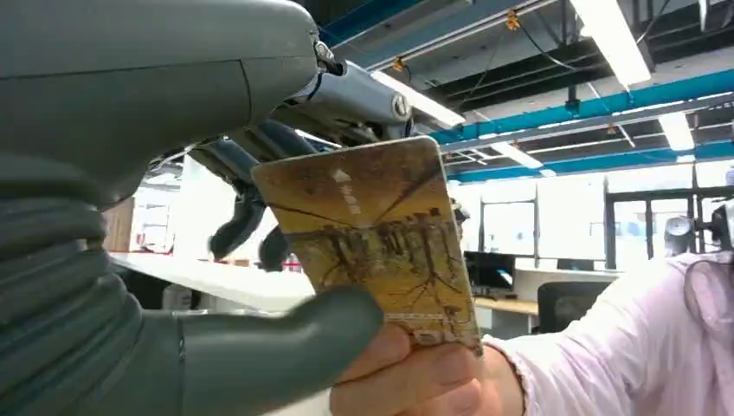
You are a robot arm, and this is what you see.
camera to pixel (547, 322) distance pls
roughly 0.800 m
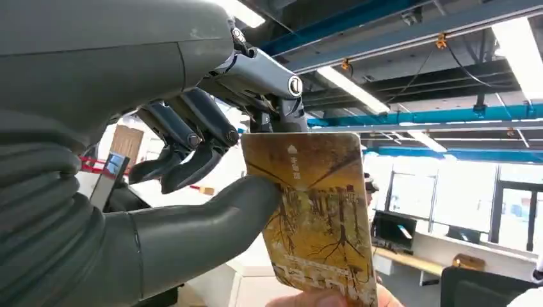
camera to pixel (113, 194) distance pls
roughly 0.973 m
